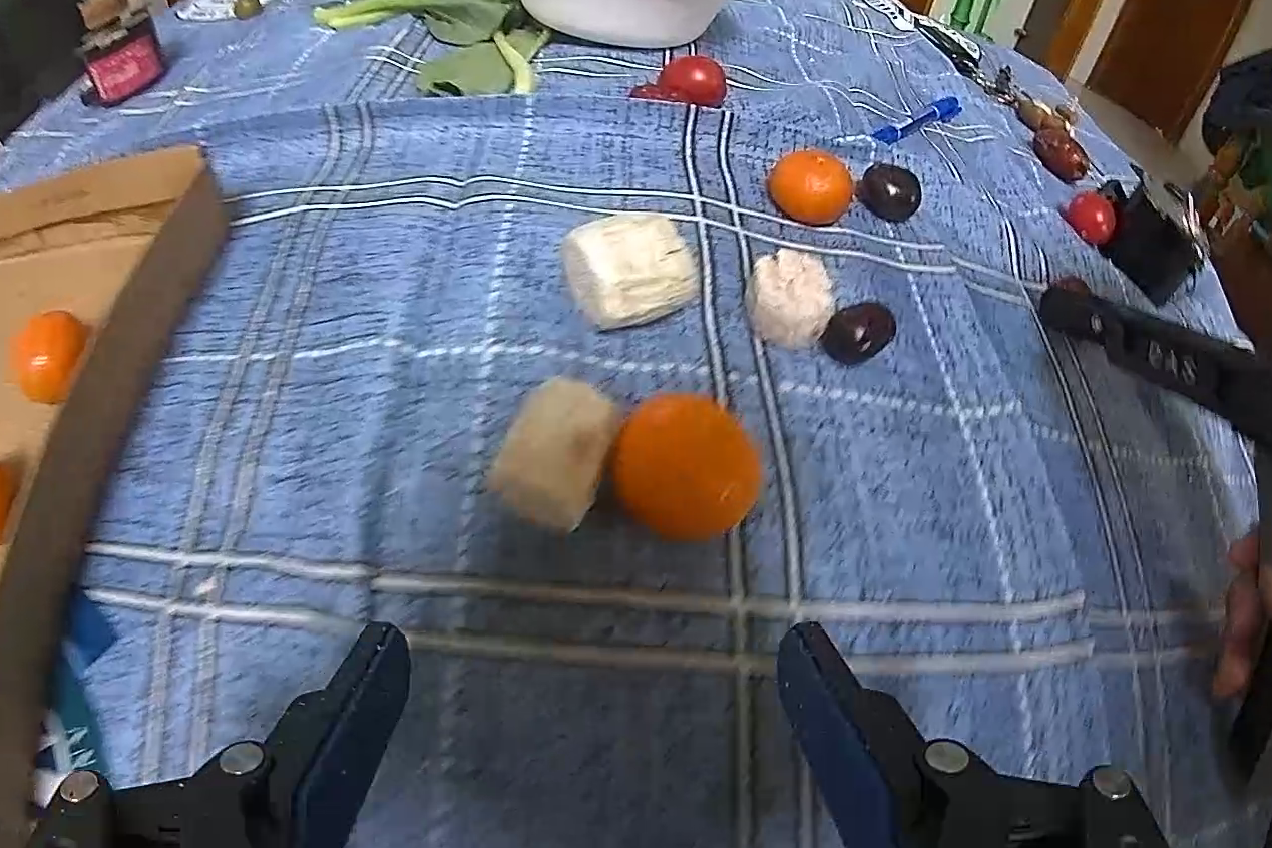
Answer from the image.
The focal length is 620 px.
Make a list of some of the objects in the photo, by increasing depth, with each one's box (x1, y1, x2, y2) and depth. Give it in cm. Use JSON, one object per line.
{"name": "orange fruit", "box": [609, 393, 762, 540], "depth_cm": 13.7}
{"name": "beige food chunk", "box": [487, 377, 622, 533], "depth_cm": 13.7}
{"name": "beige food chunk", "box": [561, 214, 698, 330], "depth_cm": 16.5}
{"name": "beige food chunk", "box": [747, 249, 835, 349], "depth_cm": 17.6}
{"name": "orange fruit", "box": [767, 149, 854, 227], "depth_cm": 21.0}
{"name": "red tomato", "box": [1064, 191, 1117, 247], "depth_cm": 23.6}
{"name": "red tomato", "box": [658, 55, 727, 106], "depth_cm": 24.4}

